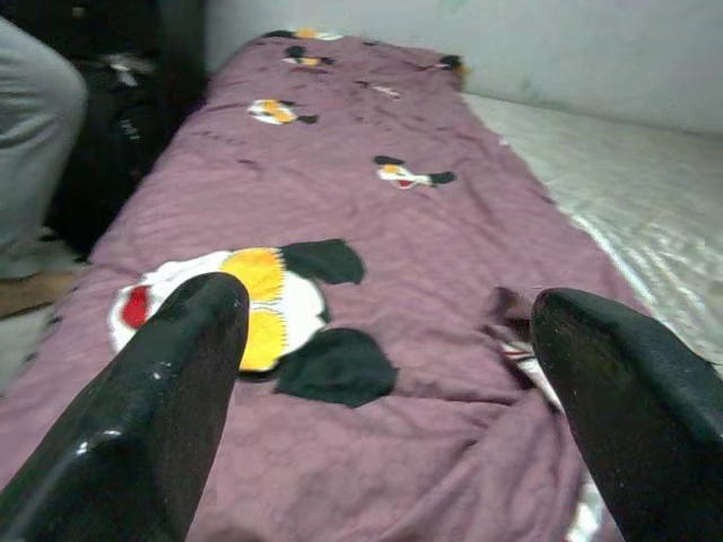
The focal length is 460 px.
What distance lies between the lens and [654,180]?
104.2 cm

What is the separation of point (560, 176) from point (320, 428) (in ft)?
2.693

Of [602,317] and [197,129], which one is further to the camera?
[197,129]

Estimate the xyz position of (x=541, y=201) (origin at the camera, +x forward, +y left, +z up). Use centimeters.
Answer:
(75.7, -29.2, 11.1)

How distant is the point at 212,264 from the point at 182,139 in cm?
38.9

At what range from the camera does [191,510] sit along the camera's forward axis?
0.244 ft

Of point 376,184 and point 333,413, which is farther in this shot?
point 376,184

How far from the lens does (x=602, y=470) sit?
77 mm

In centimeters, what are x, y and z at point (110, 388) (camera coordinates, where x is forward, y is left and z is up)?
(6.0, 3.3, -1.6)

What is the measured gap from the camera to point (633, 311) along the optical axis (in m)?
0.081

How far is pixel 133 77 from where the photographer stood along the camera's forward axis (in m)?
1.049

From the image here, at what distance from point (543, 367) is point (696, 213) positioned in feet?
3.322

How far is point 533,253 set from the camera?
1.949ft

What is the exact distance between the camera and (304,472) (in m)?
0.280

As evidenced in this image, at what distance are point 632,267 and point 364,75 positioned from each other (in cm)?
82.3

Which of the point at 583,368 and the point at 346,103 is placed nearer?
the point at 583,368

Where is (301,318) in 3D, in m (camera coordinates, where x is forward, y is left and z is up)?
(0.416, 0.057, -0.045)

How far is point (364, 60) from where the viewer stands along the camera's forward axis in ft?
4.151

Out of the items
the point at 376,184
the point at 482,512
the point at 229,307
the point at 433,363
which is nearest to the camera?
the point at 229,307

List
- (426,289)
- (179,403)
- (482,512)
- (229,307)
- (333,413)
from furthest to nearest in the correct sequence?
1. (426,289)
2. (333,413)
3. (482,512)
4. (229,307)
5. (179,403)

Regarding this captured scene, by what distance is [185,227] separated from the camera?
521 millimetres

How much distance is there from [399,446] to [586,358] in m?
0.245

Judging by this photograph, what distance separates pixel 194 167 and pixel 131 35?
561mm
